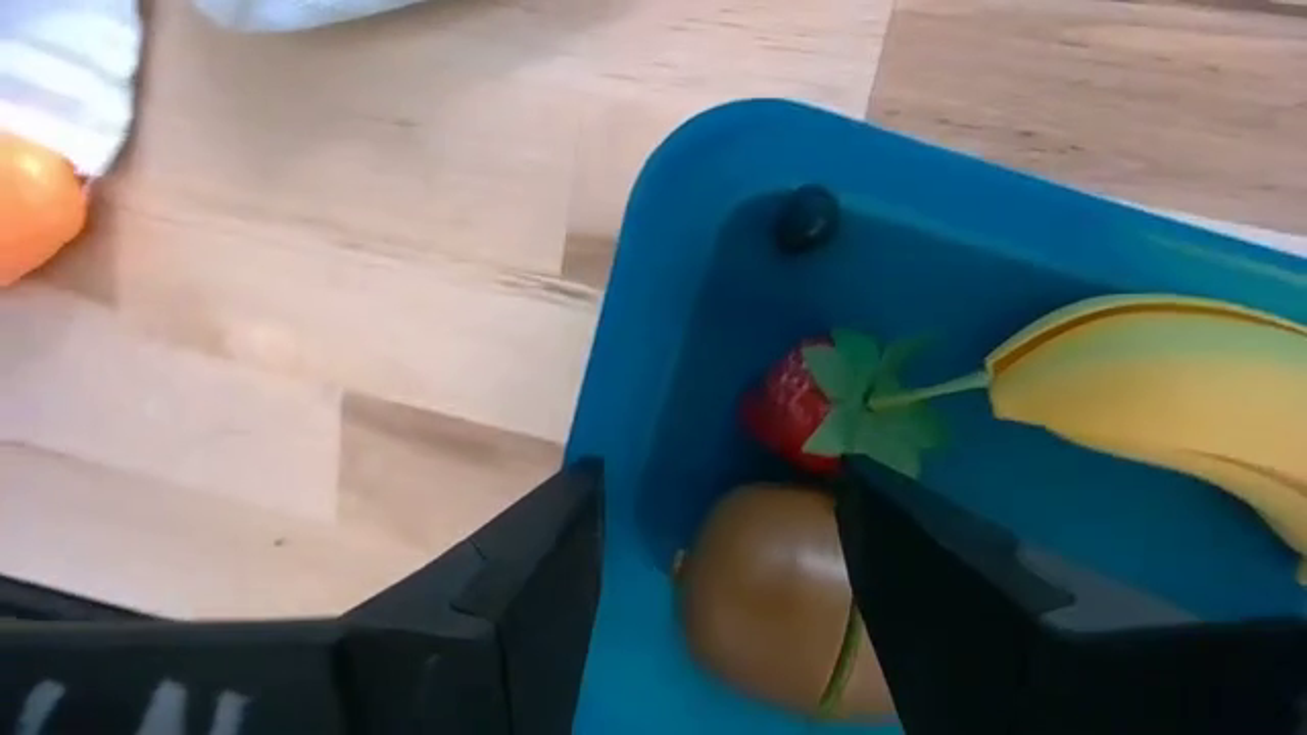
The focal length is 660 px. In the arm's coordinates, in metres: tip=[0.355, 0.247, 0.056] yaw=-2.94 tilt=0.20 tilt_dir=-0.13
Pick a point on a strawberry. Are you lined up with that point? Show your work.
Strawberry: at (809, 419)
Going straight down, the gripper lands at: (749, 399)
Gap right in the image ≈ 0.012 m
Gap up in the image ≈ 0.000 m
Image right, in the arm's axes = (cos(yaw), sin(yaw)) = (cos(-2.94), sin(-2.94)) = (-0.980, -0.200)
Image up, in the arm's axes = (-sin(yaw), cos(yaw)) = (0.200, -0.980)
Move = gap right × image right + gap up × image up = 0.012 × (-0.980, -0.200) + 0.000 × (0.200, -0.980) = (-0.012, -0.002) m
Target = tip + move = (0.355, 0.247) + (-0.012, -0.002) = (0.343, 0.245) m
Distance to move = √((-0.012)² + (-0.002)²) = 0.012 m
Lined up (within 0.02 m)? 0.012 < 0.02, so yes
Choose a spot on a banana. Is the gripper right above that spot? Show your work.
Banana: at (1158, 376)
Going straight down, the gripper lands at: (749, 399)
Gap right in the image ≈ 0.075 m
Gap up in the image ≈ 0.013 m
Image right, in the arm's axes = (cos(yaw), sin(yaw)) = (cos(-2.94), sin(-2.94)) = (-0.980, -0.200)
Image up, in the arm's axes = (-sin(yaw), cos(yaw)) = (0.200, -0.980)
Move = gap right × image right + gap up × image up = 0.075 × (-0.980, -0.200) + 0.013 × (0.200, -0.980) = (-0.071, -0.028) m
Target = tip + move = (0.355, 0.247) + (-0.071, -0.028) = (0.284, 0.219) m
Distance to move = √((-0.071)² + (-0.028)²) = 0.076 m
Lined up (within 0.02 m)? 0.076 ≥ 0.02, so no
